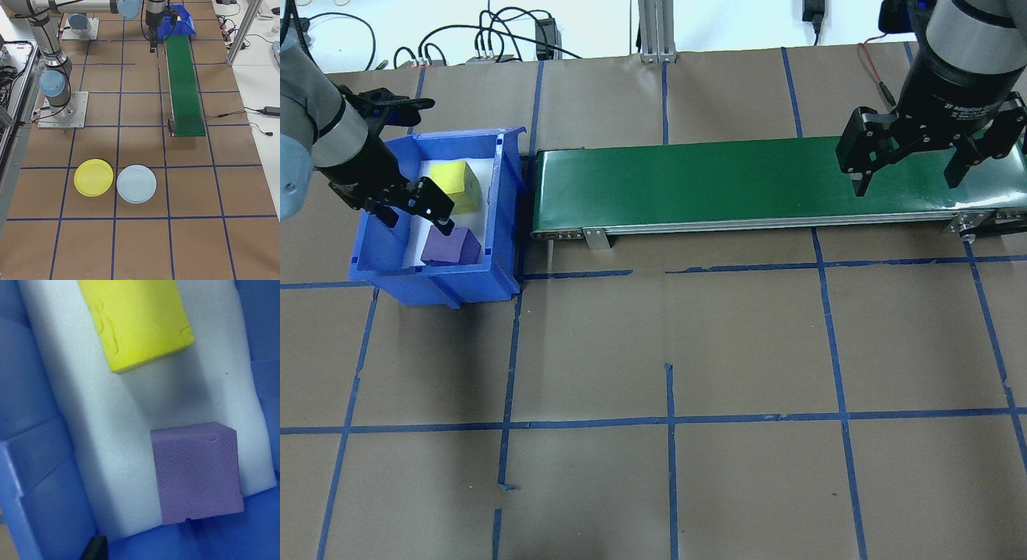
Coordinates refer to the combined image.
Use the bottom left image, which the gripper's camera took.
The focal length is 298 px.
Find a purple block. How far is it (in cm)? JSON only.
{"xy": [196, 474], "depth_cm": 20.7}
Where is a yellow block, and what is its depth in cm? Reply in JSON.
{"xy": [137, 319], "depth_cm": 19.0}
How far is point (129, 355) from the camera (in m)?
0.193
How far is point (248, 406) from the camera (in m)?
0.266
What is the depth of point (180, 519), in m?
0.212
